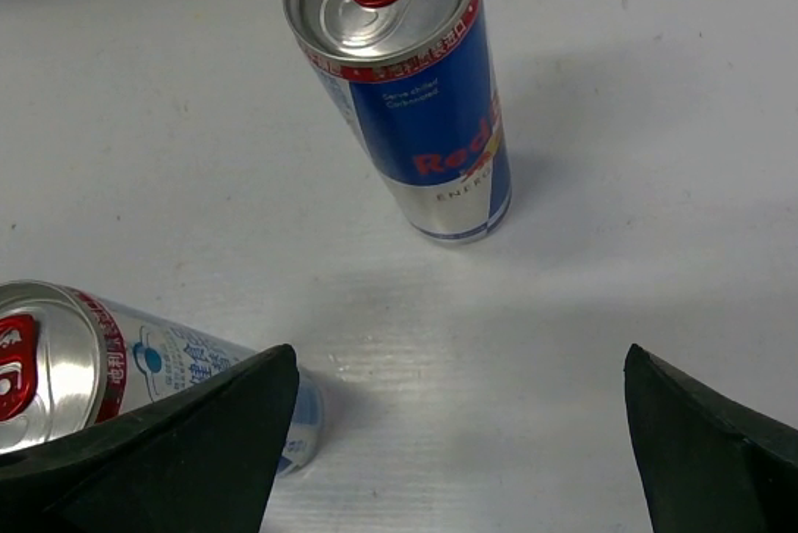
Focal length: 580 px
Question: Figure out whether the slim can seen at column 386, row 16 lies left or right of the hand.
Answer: left

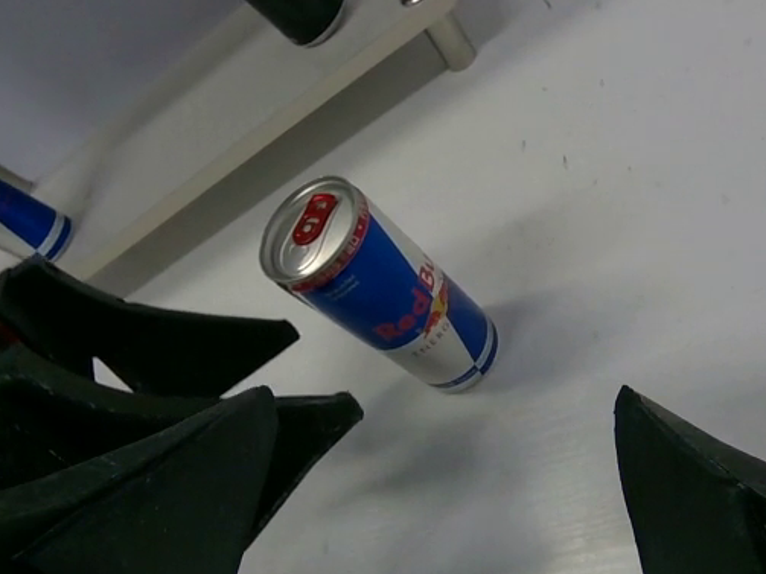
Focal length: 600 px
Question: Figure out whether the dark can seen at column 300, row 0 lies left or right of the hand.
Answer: left

